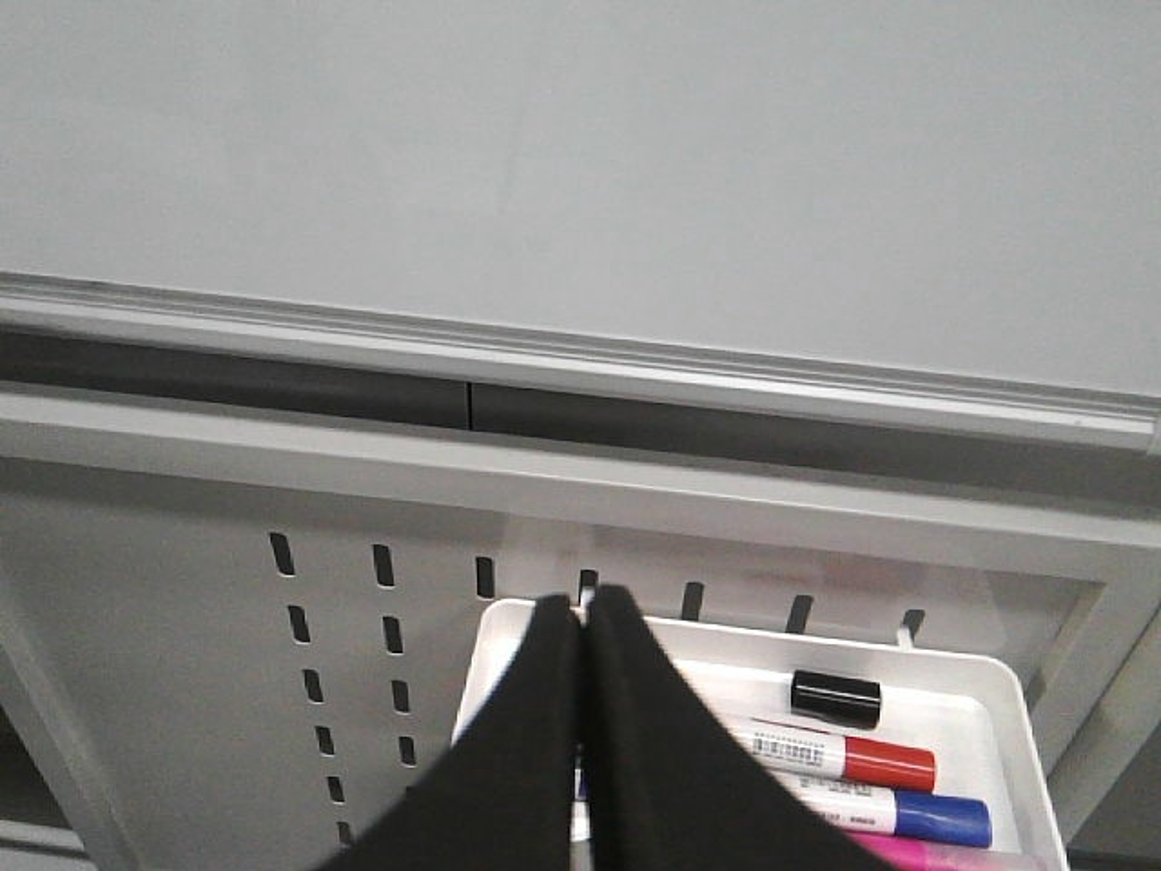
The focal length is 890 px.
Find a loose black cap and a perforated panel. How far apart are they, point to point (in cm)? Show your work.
Loose black cap: at (837, 694), depth ≈ 34.2 cm
Perforated panel: at (218, 616), depth ≈ 38.1 cm
Offset in the image plane ≈ 25.4 cm
Depth offset = 38.1 − 34.2 = 3.9 cm
Straight-line distance = √(offset in the image plane² + depth offset²) = √(25.4² + 3.9²) = 25.7 cm
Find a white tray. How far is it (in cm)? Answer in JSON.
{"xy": [987, 686], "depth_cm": 34.2}
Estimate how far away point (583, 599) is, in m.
0.351
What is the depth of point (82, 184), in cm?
25.9
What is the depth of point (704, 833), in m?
0.064
